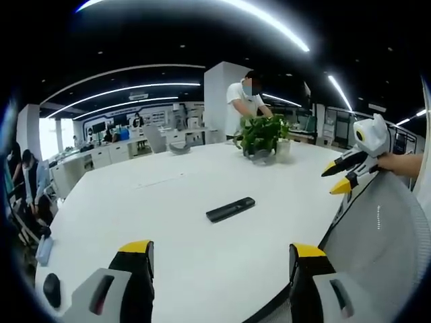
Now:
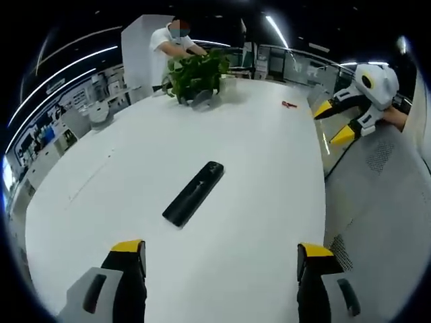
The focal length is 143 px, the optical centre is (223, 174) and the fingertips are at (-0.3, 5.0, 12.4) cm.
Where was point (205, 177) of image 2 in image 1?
[241, 204]
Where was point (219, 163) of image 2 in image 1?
[253, 200]
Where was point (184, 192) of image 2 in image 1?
[225, 207]
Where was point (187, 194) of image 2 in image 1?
[226, 208]
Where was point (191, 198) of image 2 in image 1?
[228, 211]
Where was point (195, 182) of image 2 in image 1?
[233, 204]
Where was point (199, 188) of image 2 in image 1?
[235, 208]
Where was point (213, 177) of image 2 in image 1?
[246, 206]
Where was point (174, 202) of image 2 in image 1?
[217, 209]
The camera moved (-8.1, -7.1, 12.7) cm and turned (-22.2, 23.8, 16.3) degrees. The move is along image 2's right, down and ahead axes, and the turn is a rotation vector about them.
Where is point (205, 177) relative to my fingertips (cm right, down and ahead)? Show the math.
Match in image 1: (241, 204)
Lens distortion: small
Corrected for the turn = (241, 204) rotated by (22.2, -23.8, -16.3) degrees = (180, 150)
Parallax in y = 150 - 177 = -27 px
Pixels from centre = 150 - 174 = -24 px
Depth = (focal length * move down - pixels from centre * move ahead) / parallax = (143 * (-7.1) - (-24) * 12.7) / (-27) = (-1015.3 - (-304.8)) / (-27) = -710.5 / (-27) = 26.3 cm
Right of the camera ≈ -3.2 cm
Down from the camera ≈ 0.7 cm
Offset = (right, down, depth) - fingertips = (-3.2, 0.7, 26.3) - (-0.3, 5.0, 12.4) = (-2.9, -4.3, 13.9) cm
Between the fingers? no
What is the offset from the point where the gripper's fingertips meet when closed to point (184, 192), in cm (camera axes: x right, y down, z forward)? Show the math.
Match in image 1: (225, 207)
Lens distortion: small
Corrected for the turn = (225, 207) rotated by (22.2, -23.8, -16.3) degrees = (165, 158)
Parallax in y = 158 - 192 = -34 px
Pixels from centre = 158 - 174 = -16 px
Depth = (focal length * move down - pixels from centre * move ahead) / parallax = (143 * (-7.1) - (-16) * 12.7) / (-34) = (-1015.3 - (-203.2)) / (-34) = -812.1 / (-34) = 23.9 cm
Right of the camera ≈ -6.6 cm
Down from the camera ≈ 3.3 cm
Offset = (right, down, depth) - fingertips = (-6.6, 3.3, 23.9) - (-0.3, 5.0, 12.4) = (-6.3, -1.7, 11.5) cm
Between the fingers? no
